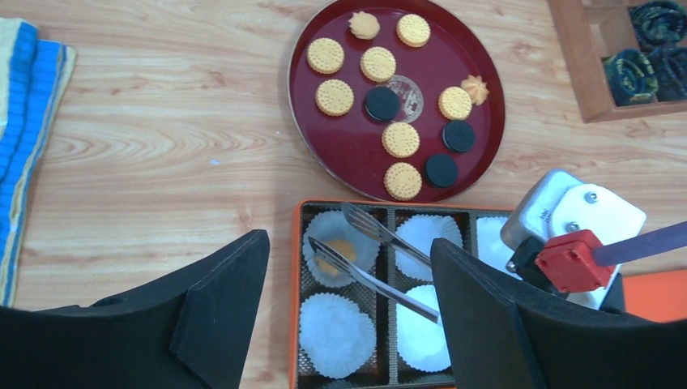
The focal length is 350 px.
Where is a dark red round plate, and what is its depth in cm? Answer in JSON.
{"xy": [324, 154], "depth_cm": 43.5}
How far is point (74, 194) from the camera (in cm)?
36.7
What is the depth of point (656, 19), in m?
0.534
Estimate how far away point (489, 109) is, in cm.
50.3
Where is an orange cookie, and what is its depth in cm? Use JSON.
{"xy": [340, 247], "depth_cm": 40.3}
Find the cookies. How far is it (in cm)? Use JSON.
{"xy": [400, 138], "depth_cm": 45.0}
